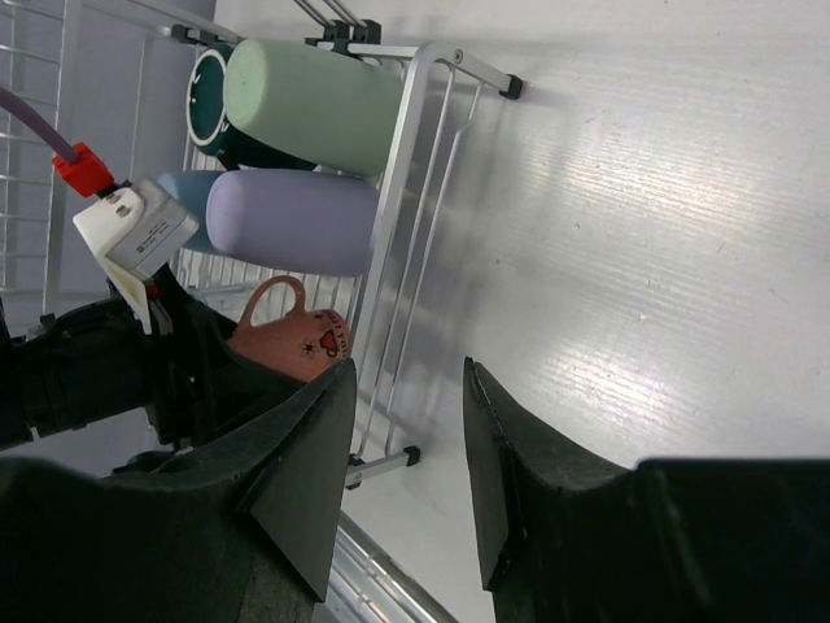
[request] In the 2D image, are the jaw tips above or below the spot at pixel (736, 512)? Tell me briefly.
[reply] The jaw tips appear above the spot at pixel (736, 512) in the 2D image.
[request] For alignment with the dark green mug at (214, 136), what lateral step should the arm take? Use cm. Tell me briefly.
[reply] Approximately 14.9 cm left.
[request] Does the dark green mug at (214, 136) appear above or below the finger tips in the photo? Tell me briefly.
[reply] In the photo, the dark green mug at (214, 136) is above the finger tips.
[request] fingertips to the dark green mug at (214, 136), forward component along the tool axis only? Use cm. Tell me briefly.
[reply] Approximately 24.8 cm.
